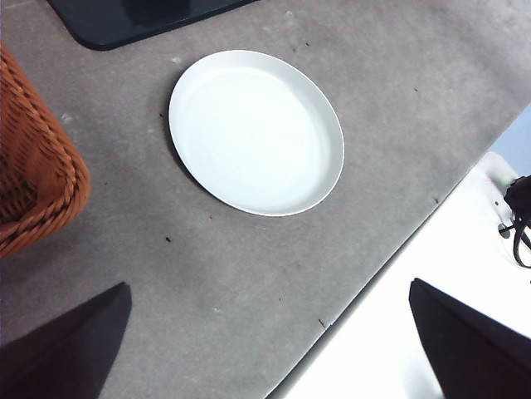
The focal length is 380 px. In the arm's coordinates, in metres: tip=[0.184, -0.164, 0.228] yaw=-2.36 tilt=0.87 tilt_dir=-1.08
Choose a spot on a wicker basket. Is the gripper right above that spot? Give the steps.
Wicker basket: pixel (45, 184)
Spot straight below the gripper: (189, 349)
Offset right in the image ≈ -0.118 m
Offset up in the image ≈ 0.105 m
Image right, in the arm's axes = (cos(yaw), sin(yaw)) = (cos(-2.36), sin(-2.36)) = (-0.710, -0.704)
Image up, in the arm's axes = (-sin(yaw), cos(yaw)) = (0.704, -0.710)
Move = offset right · image right + offset up · image up = -0.118 · (-0.710, -0.704) + 0.105 · (0.704, -0.710) = (0.158, 0.009) m
New position = tip + move = (0.184, -0.164) + (0.158, 0.009) = (0.342, -0.155) m
Distance to move = √(0.158² + 0.009²) = 0.158 m
Lined up (within 0.02 m)? 0.158 ≥ 0.02, so no
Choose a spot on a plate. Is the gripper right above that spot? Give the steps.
Plate: pixel (257, 135)
Spot straight below the gripper: (189, 349)
Offset right in the image ≈ 0.050 m
Offset up in the image ≈ 0.208 m
Image right, in the arm's axes = (cos(yaw), sin(yaw)) = (cos(-2.36), sin(-2.36)) = (-0.710, -0.704)
Image up, in the arm's axes = (-sin(yaw), cos(yaw)) = (0.704, -0.710)
Move = offset right · image right + offset up · image up = 0.050 · (-0.710, -0.704) + 0.208 · (0.704, -0.710) = (0.111, -0.183) m
New position = tip + move = (0.184, -0.164) + (0.111, -0.183) = (0.295, -0.347) m
Distance to move = √(0.111² + (-0.183)²) = 0.214 m
Lined up (within 0.02 m)? 0.214 ≥ 0.02, so no
